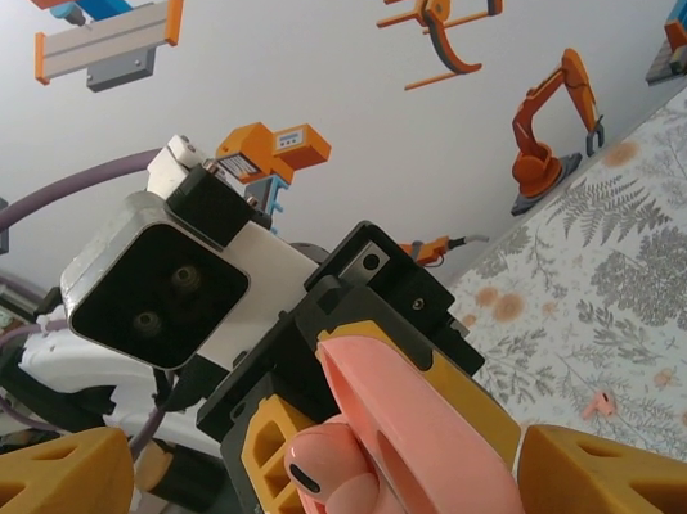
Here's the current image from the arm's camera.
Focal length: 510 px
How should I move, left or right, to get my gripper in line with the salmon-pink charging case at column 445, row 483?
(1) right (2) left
1
